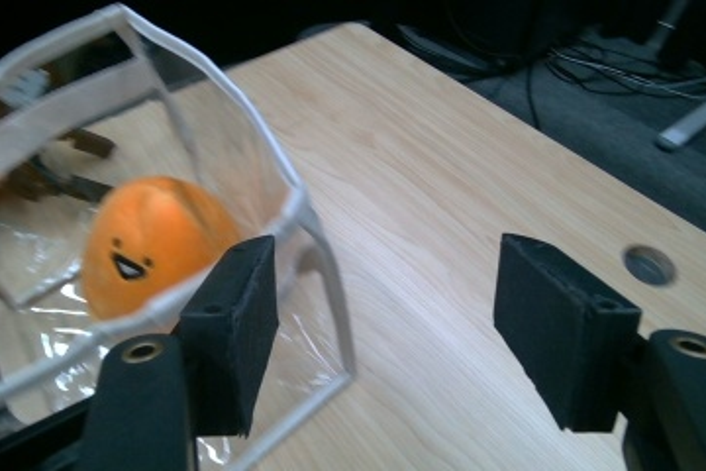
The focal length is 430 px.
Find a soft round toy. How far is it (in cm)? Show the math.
Position in the image: (146, 240)
Endpoints: (81, 277), (214, 197)
Apparent span = √((214 − 81)² + (277 − 197)²) = 155 px
Physical span ≈ 10.1 cm
Depth = focal length × physical span ÷ apparent span = 430 × 10.1 ÷ 155 = 28.0 cm
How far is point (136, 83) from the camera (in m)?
0.32
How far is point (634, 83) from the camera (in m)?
1.72
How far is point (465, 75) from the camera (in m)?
1.73
